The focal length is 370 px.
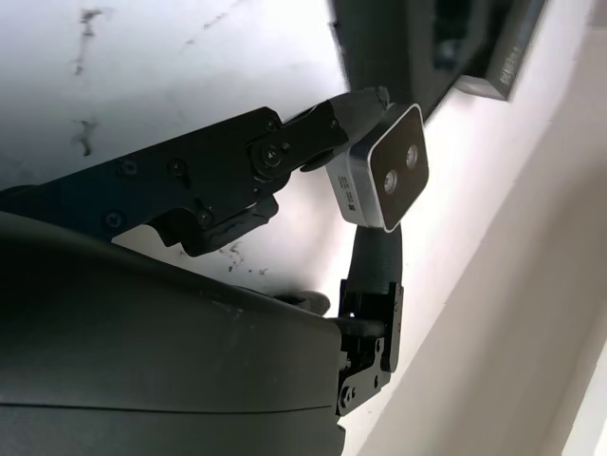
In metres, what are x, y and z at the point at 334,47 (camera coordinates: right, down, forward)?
(0.011, -0.084, 0.172)

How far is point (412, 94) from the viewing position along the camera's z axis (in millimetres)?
179

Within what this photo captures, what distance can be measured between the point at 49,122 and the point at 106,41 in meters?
0.027

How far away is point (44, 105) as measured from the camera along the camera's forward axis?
0.316 feet

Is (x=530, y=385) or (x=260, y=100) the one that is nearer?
(x=260, y=100)

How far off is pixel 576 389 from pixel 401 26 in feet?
2.156

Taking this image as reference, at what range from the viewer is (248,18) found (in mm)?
132

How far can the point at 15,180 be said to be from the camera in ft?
0.320

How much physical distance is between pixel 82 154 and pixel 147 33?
0.040m

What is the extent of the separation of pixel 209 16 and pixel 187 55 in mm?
15

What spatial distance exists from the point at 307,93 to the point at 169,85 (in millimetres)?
70

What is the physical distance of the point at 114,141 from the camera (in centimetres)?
11.3

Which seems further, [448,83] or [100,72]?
[448,83]

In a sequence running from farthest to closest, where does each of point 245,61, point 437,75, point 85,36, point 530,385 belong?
point 530,385, point 437,75, point 245,61, point 85,36

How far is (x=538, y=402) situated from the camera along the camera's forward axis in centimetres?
56.8

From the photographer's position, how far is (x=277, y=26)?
0.468 ft

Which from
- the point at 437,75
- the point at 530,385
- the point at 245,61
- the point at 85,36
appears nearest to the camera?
the point at 85,36

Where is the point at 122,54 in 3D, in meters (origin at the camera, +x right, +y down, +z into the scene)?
(-0.054, -0.050, 0.105)

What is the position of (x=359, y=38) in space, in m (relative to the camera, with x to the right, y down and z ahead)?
(0.022, -0.085, 0.165)

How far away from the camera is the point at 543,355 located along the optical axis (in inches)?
23.64

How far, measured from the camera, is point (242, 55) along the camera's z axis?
0.446 ft

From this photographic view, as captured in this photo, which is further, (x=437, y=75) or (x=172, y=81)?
(x=437, y=75)

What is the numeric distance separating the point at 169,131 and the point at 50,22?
0.138 ft
